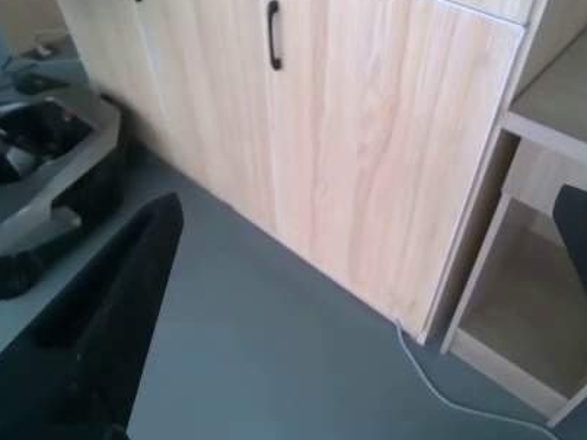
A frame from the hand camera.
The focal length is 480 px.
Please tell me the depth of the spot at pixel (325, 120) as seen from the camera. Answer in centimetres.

I'd estimate 85.9cm.

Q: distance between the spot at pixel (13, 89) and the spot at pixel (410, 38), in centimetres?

~148.7cm

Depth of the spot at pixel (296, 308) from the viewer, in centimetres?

117.2cm or so.

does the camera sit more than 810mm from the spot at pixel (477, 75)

No.

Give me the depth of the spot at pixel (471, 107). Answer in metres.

About 0.659m.

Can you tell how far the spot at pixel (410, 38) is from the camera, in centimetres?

Close to 66.3cm.

